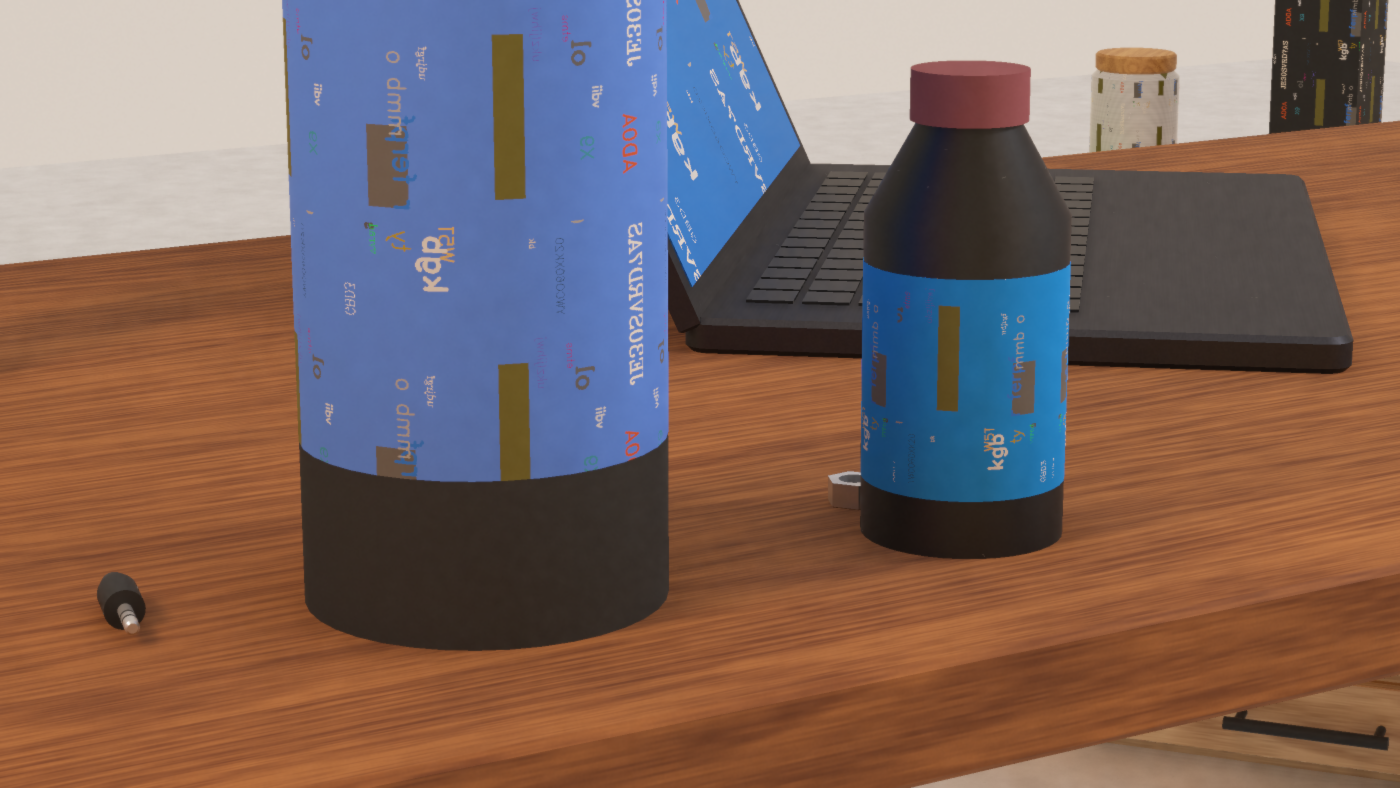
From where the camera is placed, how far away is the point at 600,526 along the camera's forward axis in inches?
25.58

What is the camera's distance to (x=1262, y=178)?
3.909ft

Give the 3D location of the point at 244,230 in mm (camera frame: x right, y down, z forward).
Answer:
(-760, -273, 4737)

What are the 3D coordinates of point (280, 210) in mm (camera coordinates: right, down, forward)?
(-727, -318, 4917)

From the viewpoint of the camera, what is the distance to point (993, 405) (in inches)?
27.70

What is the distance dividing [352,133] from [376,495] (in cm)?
8.2

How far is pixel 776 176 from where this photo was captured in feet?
3.76

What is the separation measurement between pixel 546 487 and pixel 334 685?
2.55 inches

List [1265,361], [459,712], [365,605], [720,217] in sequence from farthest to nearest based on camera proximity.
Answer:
[720,217]
[1265,361]
[365,605]
[459,712]

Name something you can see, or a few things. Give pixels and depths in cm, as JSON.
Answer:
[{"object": "plug", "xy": [121, 602], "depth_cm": 65.9}]

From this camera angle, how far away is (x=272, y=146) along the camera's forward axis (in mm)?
5603

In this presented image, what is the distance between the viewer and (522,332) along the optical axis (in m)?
0.63

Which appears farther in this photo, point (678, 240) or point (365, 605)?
point (678, 240)

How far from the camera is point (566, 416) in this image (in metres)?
0.64

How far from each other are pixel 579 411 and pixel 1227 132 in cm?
525.7

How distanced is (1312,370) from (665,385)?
1.018ft

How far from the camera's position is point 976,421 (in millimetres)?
704

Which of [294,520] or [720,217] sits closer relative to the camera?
[294,520]
